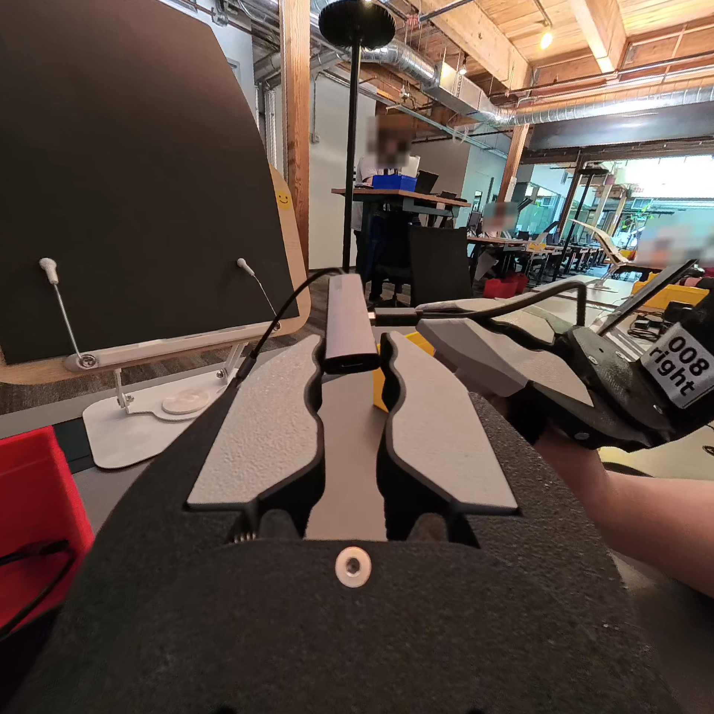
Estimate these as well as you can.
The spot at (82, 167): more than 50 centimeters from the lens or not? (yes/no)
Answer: no
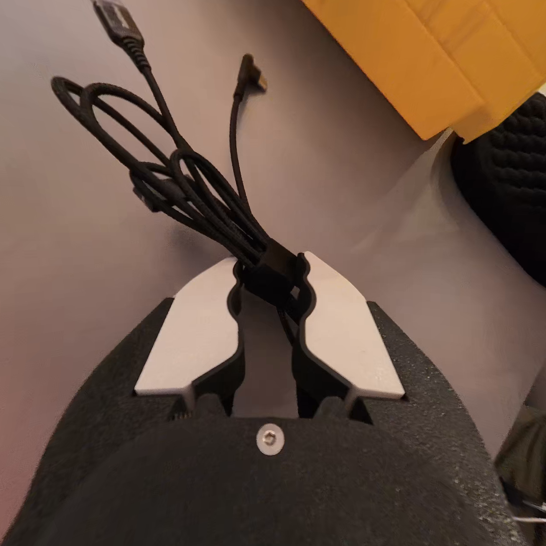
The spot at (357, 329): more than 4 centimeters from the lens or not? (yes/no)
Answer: yes
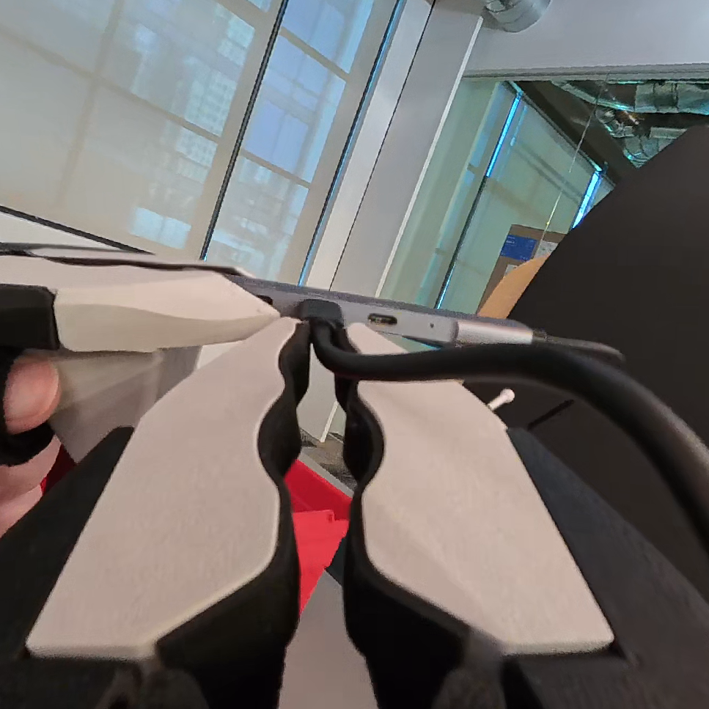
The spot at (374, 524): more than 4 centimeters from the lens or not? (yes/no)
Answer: yes
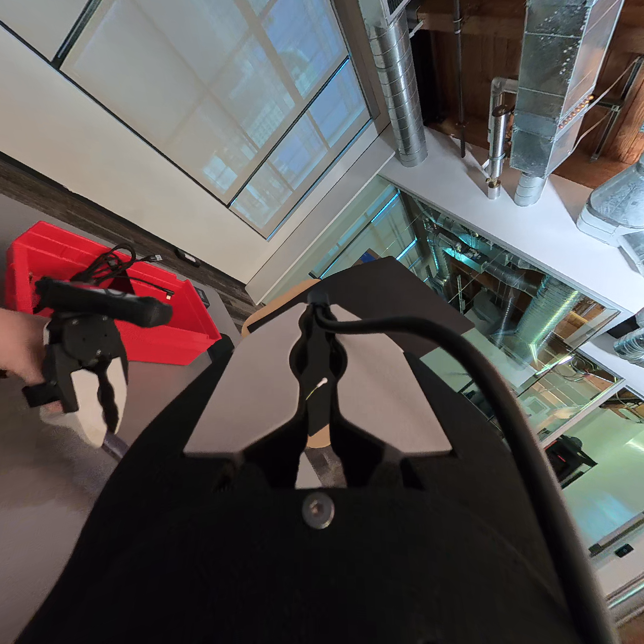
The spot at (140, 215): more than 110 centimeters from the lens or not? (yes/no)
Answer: yes
